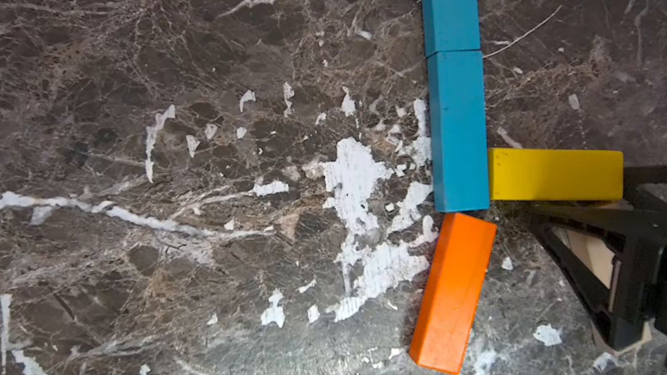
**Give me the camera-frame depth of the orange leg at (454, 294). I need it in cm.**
25.0 cm

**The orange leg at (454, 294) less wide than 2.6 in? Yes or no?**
Yes

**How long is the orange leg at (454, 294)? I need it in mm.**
91 mm

